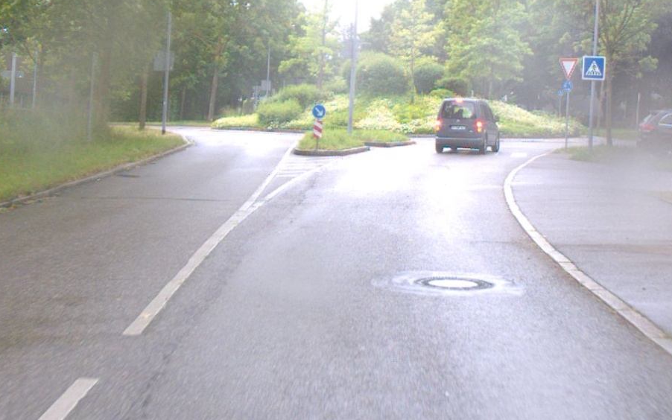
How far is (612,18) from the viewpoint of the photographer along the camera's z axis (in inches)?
1542

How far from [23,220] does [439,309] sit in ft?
28.2

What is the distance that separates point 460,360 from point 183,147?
31.4 metres

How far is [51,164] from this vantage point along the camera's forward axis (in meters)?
23.9

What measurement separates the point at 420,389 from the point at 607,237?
8.71m

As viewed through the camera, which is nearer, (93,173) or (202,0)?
(93,173)

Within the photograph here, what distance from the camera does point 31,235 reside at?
1444 cm

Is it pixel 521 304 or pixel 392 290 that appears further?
pixel 392 290

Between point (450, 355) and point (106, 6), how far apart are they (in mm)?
30897

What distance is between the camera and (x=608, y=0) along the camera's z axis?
4604 centimetres

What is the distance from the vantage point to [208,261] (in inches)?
494

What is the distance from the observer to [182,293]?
1031 centimetres

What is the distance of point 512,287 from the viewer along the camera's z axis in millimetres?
11038

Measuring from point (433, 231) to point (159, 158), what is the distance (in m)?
17.7

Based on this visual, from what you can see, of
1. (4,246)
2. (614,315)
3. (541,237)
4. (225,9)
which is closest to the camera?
(614,315)

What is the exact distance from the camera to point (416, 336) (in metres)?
8.42

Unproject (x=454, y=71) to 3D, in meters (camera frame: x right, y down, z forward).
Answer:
(6.92, -7.71, 69.78)

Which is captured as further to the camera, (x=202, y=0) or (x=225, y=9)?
(x=202, y=0)

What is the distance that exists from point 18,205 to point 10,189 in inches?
22.3

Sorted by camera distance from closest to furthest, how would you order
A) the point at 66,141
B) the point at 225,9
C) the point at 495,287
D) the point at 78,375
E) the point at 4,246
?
1. the point at 78,375
2. the point at 495,287
3. the point at 4,246
4. the point at 66,141
5. the point at 225,9

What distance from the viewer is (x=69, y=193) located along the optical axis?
834 inches

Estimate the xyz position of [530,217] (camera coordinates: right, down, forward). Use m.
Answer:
(2.95, 0.10, 18.16)

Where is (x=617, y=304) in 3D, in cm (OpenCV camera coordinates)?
(234, 75, 1005)
